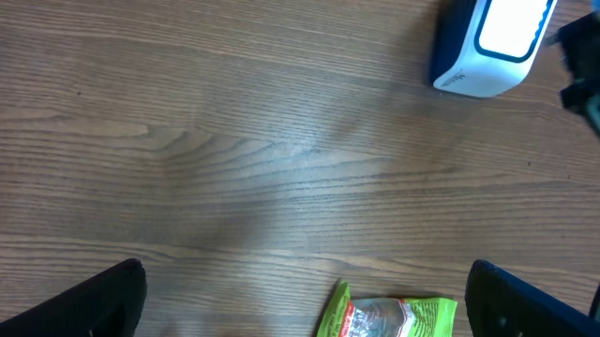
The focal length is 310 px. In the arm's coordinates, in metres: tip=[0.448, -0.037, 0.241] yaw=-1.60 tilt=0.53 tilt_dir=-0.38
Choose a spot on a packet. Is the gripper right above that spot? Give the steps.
Packet: at (373, 317)
Going straight down, the gripper lands at: (256, 206)
Error right in the picture ≈ 0.141 m
Error up in the picture ≈ -0.133 m
Picture right, in the arm's axes = (cos(yaw), sin(yaw)) = (cos(-1.60), sin(-1.60)) = (-0.029, -1.000)
Picture up, in the arm's axes = (-sin(yaw), cos(yaw)) = (1.000, -0.029)
Move = error right × picture right + error up × picture up = 0.141 × (-0.029, -1.000) + (-0.133) × (1.000, -0.029) = (-0.137, -0.137) m
Goal = tip + move = (0.448, -0.037) + (-0.137, -0.137) = (0.311, -0.174) m
Length of the move = √((-0.137)² + (-0.137)²) = 0.194 m
Lined up (within 0.02 m)? 0.194 ≥ 0.02, so no
